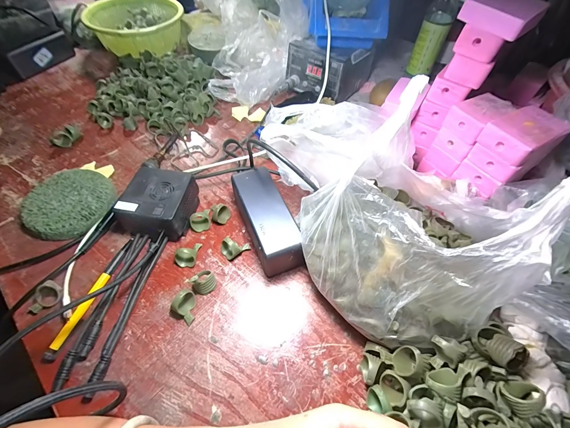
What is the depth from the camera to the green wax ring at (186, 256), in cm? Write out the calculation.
Edges: (175, 263), (202, 244)
Actual size across the line of sight ≈ 4.0 cm
Size in pixels = √((202 - 175)² + (263 - 244)²) = 33 px
Focal length ≈ 270 px
Depth = focal length × actual size / size in pixels = 270 × 4.0 / 33 = 32.7 cm
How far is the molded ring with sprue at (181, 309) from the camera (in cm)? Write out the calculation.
Edges: (187, 288), (187, 326)
Actual size across the line of sight ≈ 4.0 cm
Size in pixels = 326 - 288 = 38 px
Depth = focal length × actual size / size in pixels = 270 × 4.0 / 38 = 28.4 cm
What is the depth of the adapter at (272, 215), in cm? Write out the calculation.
Edges: (247, 170), (289, 270)
Actual size across the line of sight ≈ 13.6 cm
Size in pixels = √((289 - 247)² + (270 - 170)²) = 108 px
Depth = focal length × actual size / size in pixels = 270 × 13.6 / 108 = 34.0 cm
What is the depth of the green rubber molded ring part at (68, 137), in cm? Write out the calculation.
Edges: (51, 144), (79, 126)
Actual size across the line of sight ≈ 5.3 cm
Size in pixels = √((79 - 51)² + (144 - 126)²) = 33 px
Depth = focal length × actual size / size in pixels = 270 × 5.3 / 33 = 43.4 cm
